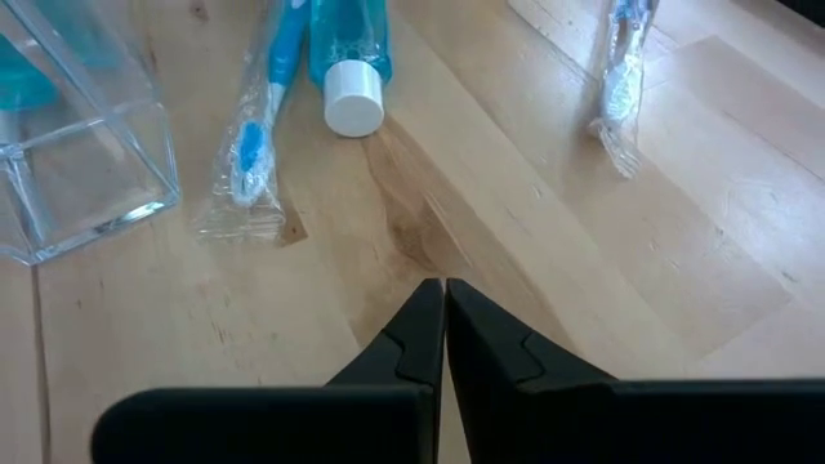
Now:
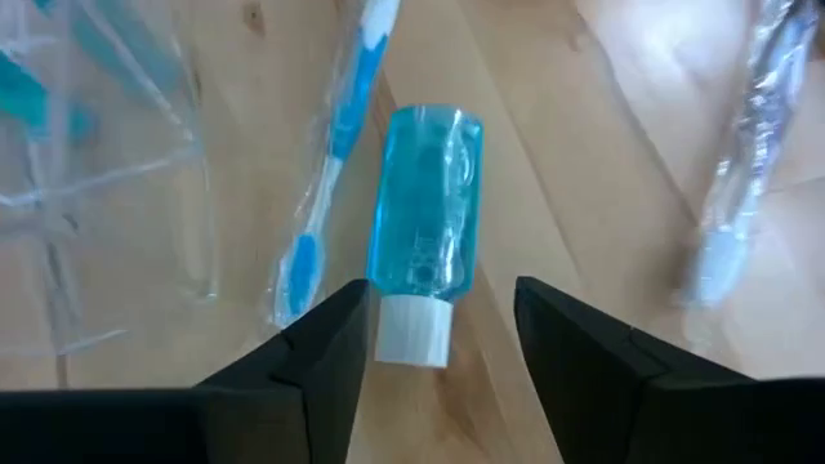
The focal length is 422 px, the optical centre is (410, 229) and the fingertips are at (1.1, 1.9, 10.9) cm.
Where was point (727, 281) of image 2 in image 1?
[631, 101]
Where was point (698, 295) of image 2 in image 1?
[608, 116]
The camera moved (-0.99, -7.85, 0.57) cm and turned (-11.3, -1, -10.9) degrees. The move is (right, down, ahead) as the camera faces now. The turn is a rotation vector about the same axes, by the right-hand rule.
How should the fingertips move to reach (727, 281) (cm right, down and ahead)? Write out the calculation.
Same point in image 1: (631, 101)
Lens distortion: small
Without the rotation = (631, 101) rotated by (11.3, 1, 10.9) degrees = (688, 52)
Disparity in y = 52 - 281 = -229 px
Pixels from centre = 52 - 229 = -177 px
Depth = (focal length · move down - pixels from centre · move ahead) / disparity = (422 · (-7.85) - (-177) · 0.57) / (-229) = (-3312.7 - (-100.89)) / (-229) = -3211.81 / (-229) = 14.0 cm
Right of the camera ≈ 10.7 cm
Down from the camera ≈ 1.8 cm
Offset = (right, down, depth) - fingertips = (10.7, 1.8, 14.0) - (1.1, 1.9, 10.9) = (9.6, -0.1, 3.1) cm
Between the fingers? no
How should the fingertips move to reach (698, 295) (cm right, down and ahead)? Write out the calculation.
Same point in image 1: (608, 116)
Lens distortion: small
Without the rotation = (608, 116) rotated by (11.3, 1, 10.9) degrees = (658, 65)
Disparity in y = 65 - 295 = -230 px
Pixels from centre = 65 - 229 = -164 px
Depth = (focal length · move down - pixels from centre · move ahead) / disparity = (422 · (-7.85) - (-164) · 0.57) / (-230) = (-3312.7 - (-93.48)) / (-230) = -3219.22 / (-230) = 14.0 cm
Right of the camera = (x - centre x) · depth / focal length = (698 - 410) · 14.0 / 422 = 9.6 cm
Down from the camera = (y - centre y) · depth / focal length = (295 - 229) · 14.0 / 422 = 2.2 cm
Offset = (right, down, depth) - fingertips = (9.6, 2.2, 14.0) - (1.1, 1.9, 10.9) = (8.5, 0.3, 3.1) cm
Between the fingers? no
